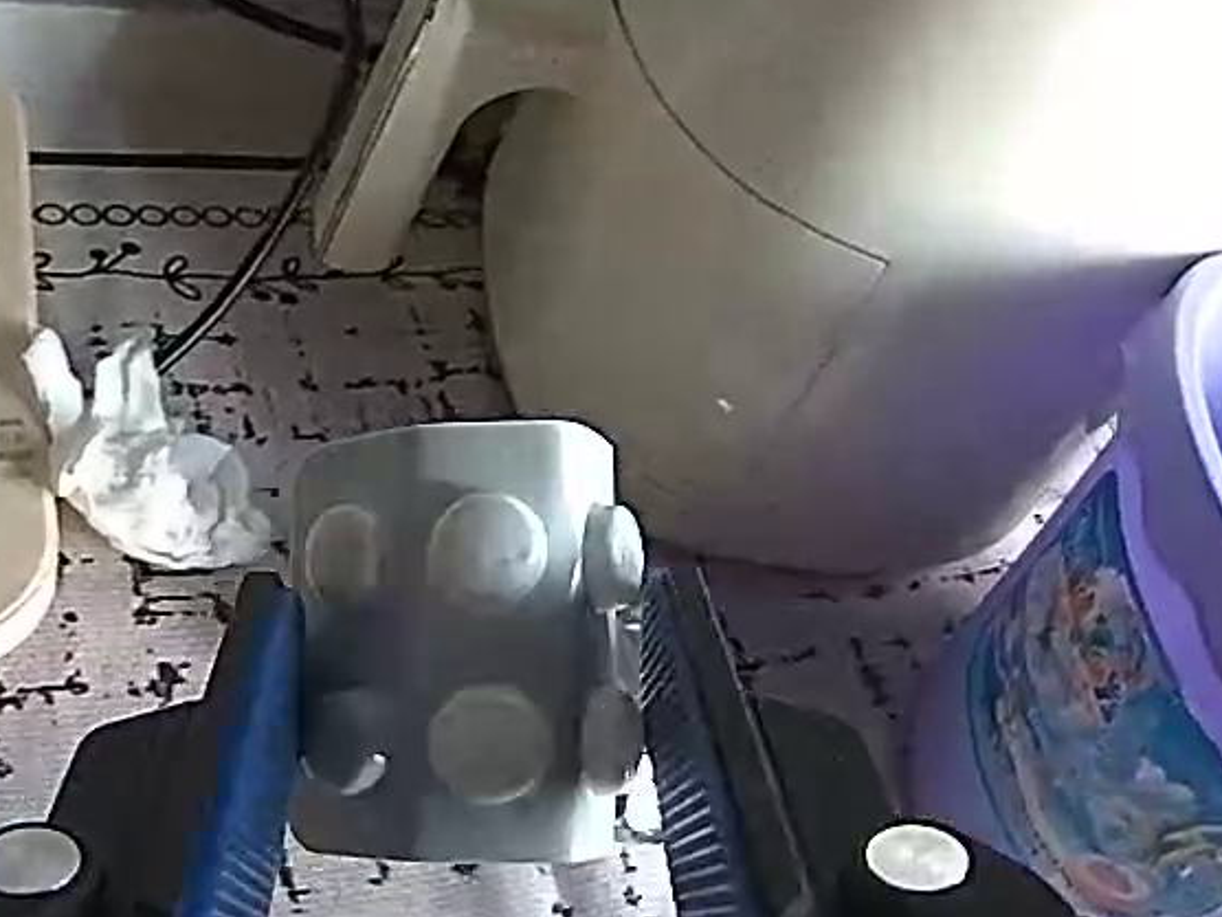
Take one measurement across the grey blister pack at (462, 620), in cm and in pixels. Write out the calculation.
Real span: about 4.2 cm
Edges: (462, 423), (462, 863)
Span in the image = 863 - 423 = 440 px
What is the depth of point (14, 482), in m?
0.331
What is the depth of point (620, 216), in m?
0.371
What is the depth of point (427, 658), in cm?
11.9
